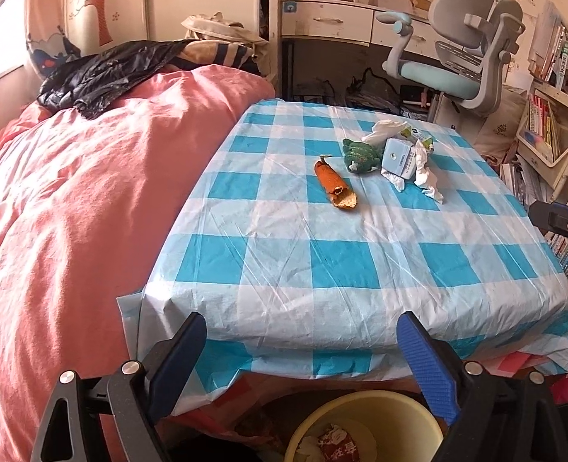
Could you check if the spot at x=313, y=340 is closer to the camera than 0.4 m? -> yep
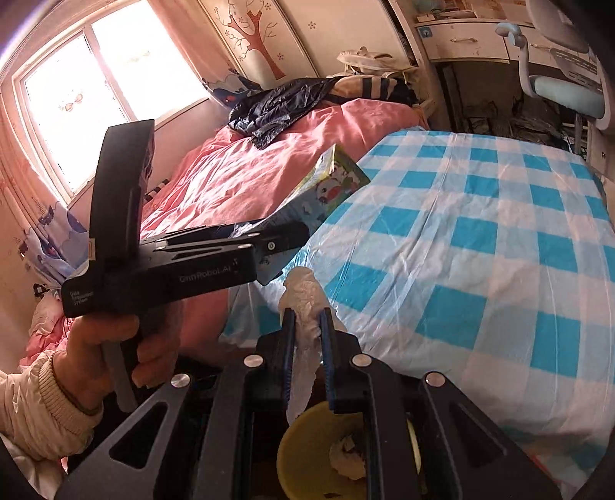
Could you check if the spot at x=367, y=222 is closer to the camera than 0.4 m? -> yep
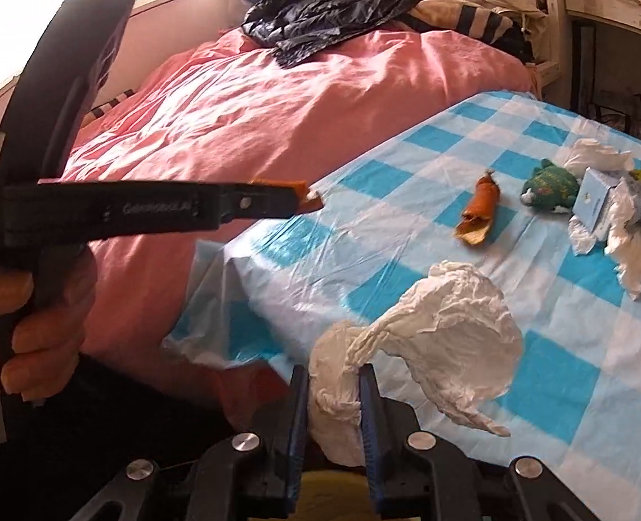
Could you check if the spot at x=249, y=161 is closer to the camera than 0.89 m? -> yep
